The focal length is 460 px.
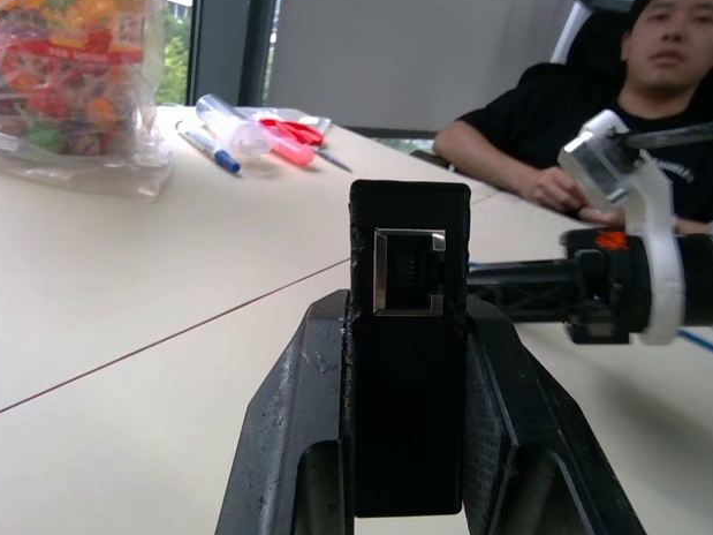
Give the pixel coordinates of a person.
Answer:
[629, 120]

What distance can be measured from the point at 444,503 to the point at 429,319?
0.031m

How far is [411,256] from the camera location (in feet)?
0.261

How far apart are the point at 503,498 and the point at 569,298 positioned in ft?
0.571

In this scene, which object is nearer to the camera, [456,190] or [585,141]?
[456,190]

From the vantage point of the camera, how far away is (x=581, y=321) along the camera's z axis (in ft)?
0.706

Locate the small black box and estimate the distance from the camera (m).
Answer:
(406, 397), 0.077 m

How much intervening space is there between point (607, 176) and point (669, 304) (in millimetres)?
64

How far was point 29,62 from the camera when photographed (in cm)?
26.1

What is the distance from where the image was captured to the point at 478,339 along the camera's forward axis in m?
0.075

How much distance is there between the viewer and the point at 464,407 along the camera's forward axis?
7.6cm

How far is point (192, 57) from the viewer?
760 millimetres

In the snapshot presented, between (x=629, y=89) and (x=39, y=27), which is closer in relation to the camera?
(x=39, y=27)

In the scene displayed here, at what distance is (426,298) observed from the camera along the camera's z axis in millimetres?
78

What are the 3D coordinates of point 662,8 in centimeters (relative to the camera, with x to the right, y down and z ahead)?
(56.7, -48.0, 83.5)

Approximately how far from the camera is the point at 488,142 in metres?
0.908

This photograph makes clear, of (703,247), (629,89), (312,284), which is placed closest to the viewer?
(703,247)

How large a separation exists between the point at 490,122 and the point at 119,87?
0.792 meters

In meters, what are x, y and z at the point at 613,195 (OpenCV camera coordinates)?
(0.122, -0.034, 0.215)
